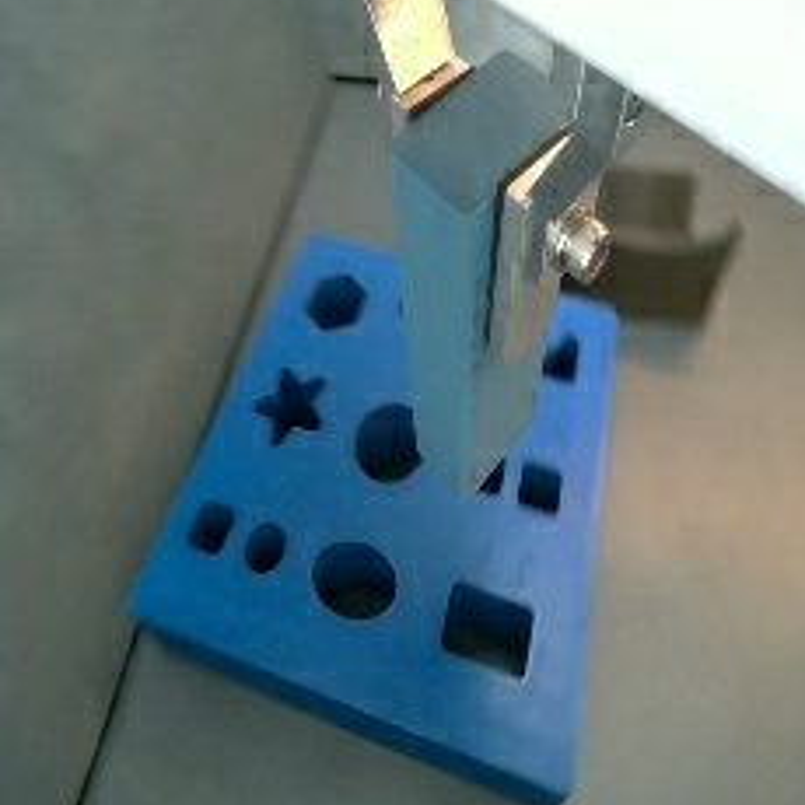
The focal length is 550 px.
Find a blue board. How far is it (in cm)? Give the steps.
Pixel: (309, 551)
Edge pixels: (222, 413), (594, 567)
Size in pixels = √((594 − 222)² + (567 − 413)²) = 403 px
Real size ≈ 22.6 cm
Distance from the camera = focal length × real size / size in pixels = 550 × 22.6 / 403 = 30.8 cm
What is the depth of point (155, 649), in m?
0.319
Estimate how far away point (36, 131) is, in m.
0.340
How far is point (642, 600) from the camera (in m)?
0.329
